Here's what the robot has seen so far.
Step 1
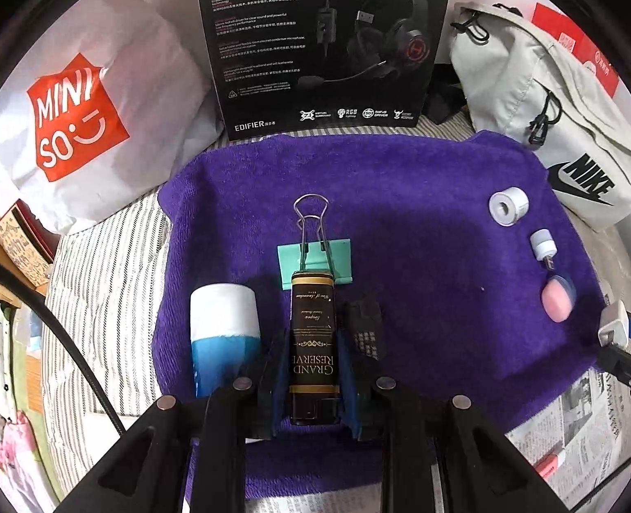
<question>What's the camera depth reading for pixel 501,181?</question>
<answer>about 19.0 cm</answer>
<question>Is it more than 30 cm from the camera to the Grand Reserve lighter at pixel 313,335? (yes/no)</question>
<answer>no</answer>
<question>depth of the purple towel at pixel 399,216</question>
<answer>about 17.4 cm</answer>
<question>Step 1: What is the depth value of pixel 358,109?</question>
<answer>about 22.1 cm</answer>
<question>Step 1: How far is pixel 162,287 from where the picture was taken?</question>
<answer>about 15.3 cm</answer>
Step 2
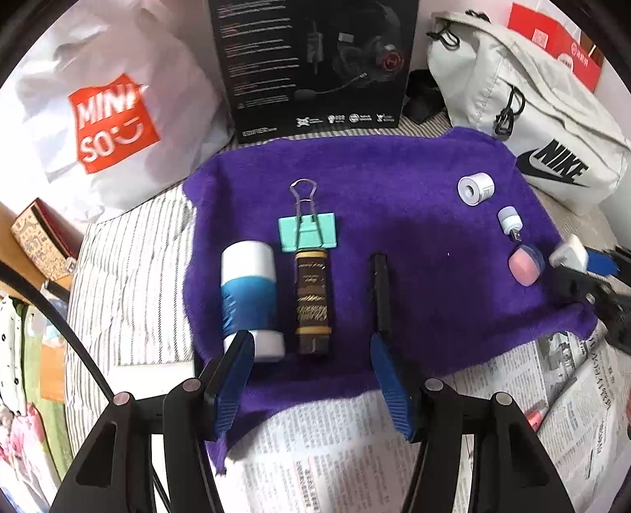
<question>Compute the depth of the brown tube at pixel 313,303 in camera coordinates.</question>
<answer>about 16.3 cm</answer>
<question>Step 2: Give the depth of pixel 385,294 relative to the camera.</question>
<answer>about 15.7 cm</answer>
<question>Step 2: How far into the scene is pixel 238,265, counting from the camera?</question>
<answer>about 15.2 cm</answer>
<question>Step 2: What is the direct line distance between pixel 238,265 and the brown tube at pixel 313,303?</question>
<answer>about 5.4 cm</answer>
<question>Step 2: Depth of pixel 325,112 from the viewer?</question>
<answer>about 26.1 cm</answer>
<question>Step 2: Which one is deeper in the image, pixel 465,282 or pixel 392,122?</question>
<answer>pixel 392,122</answer>
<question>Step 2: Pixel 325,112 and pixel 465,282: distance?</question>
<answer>about 23.3 cm</answer>
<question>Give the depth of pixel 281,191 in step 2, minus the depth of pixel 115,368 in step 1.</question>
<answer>10.0 cm</answer>
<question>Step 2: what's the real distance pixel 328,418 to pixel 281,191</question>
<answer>about 18.9 cm</answer>
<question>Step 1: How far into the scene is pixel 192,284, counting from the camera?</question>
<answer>about 12.4 cm</answer>
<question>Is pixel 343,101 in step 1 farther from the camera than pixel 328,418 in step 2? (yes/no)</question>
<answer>yes</answer>
